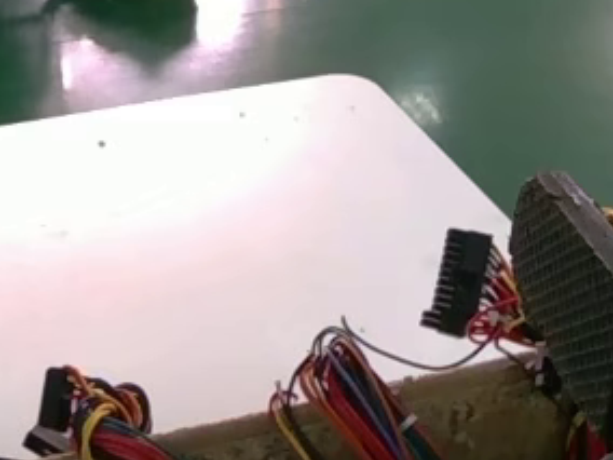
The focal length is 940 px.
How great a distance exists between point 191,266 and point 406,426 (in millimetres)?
460

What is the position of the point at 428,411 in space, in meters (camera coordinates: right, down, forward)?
(0.048, 0.074, 0.409)

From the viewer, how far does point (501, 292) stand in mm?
444

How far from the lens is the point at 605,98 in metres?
2.437

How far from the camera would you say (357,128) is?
1.011 meters

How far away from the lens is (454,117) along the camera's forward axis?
2.334 meters

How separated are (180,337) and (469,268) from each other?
1.122ft

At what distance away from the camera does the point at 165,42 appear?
2.574 metres

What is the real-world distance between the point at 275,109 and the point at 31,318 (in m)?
0.400

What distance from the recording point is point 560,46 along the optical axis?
2.654 m

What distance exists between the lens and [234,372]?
0.713 metres

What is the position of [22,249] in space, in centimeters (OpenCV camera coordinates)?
(-25.2, 1.8, 81.2)

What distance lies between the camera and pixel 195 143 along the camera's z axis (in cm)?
96.7

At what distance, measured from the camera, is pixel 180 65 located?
8.114 feet

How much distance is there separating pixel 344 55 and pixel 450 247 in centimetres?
216.8

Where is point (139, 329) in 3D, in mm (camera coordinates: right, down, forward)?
(-134, 78, 743)

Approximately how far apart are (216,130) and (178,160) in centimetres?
7.3
